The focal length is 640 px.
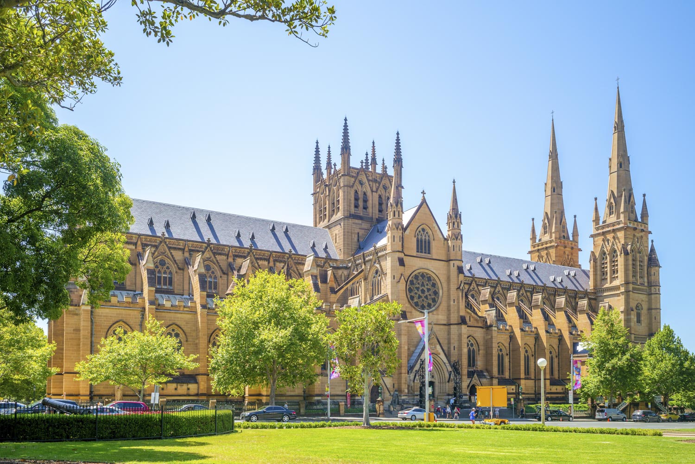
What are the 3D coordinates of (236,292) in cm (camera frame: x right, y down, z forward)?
(-870, 477, 5025)

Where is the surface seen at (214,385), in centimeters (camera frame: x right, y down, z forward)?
(-996, 1145, 4794)

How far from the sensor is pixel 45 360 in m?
57.3

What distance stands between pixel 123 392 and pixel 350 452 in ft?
110

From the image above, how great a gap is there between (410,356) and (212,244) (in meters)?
22.2

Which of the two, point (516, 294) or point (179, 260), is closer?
point (179, 260)

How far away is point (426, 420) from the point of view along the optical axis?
42312 mm

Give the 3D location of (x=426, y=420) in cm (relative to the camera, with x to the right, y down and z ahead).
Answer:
(522, 1244, 4234)

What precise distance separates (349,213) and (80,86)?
189ft

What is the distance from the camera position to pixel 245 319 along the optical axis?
4731 centimetres

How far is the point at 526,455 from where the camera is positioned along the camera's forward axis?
2219 centimetres

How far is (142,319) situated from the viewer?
172 ft

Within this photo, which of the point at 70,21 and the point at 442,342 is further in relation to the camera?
the point at 442,342

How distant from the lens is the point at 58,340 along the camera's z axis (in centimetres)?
5259

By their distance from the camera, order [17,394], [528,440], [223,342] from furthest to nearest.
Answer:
[17,394], [223,342], [528,440]

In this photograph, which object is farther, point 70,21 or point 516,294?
point 516,294

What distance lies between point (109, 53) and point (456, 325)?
53348 millimetres

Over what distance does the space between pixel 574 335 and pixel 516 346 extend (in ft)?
34.6

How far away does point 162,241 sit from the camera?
5984cm

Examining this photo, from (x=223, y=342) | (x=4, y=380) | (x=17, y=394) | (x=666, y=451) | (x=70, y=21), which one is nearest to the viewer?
(x=70, y=21)

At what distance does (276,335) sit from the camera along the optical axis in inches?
1813

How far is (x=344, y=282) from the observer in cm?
6869

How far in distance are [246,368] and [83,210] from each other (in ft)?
79.4
